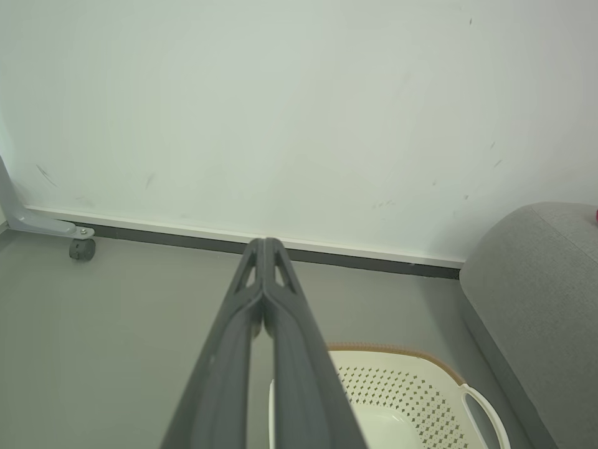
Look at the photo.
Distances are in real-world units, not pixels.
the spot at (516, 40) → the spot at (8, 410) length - 1.096 m.
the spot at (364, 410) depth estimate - 0.544 m.
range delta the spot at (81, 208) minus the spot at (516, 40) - 0.116 m.
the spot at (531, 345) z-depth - 0.531 m.
